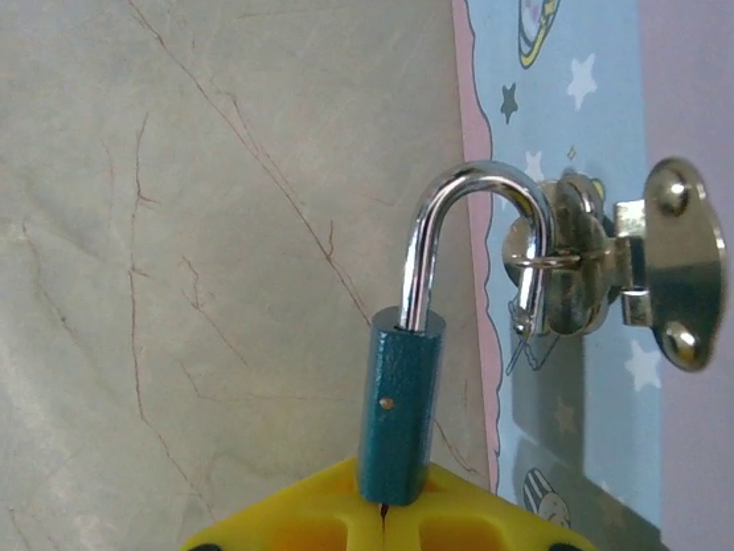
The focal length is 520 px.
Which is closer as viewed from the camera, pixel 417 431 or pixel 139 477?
pixel 417 431

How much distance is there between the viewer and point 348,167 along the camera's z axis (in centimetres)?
11.1

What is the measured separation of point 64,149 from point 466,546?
3.95 inches

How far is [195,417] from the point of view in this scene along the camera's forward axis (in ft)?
0.36

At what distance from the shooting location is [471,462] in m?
0.12

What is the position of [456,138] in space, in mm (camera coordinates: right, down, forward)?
(20, -30, 115)

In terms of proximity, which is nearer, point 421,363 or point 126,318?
point 421,363

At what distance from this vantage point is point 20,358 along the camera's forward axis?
0.10 meters

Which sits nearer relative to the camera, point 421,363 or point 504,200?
point 421,363

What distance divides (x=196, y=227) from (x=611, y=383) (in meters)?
0.08

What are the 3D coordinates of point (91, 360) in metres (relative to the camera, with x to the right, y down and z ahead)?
(-0.056, 0.017, 0.105)

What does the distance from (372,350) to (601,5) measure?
5.1 centimetres

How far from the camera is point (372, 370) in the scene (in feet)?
0.23

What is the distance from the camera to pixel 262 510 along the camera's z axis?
7.2cm

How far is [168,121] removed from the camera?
4.10 inches

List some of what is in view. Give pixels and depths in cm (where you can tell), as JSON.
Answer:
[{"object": "teal padlock", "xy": [394, 398], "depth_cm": 6.7}, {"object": "hasp", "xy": [665, 265], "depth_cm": 5.2}, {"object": "silver shackle", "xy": [474, 186]}]

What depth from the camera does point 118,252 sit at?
0.10 meters

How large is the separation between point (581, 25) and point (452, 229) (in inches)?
2.13
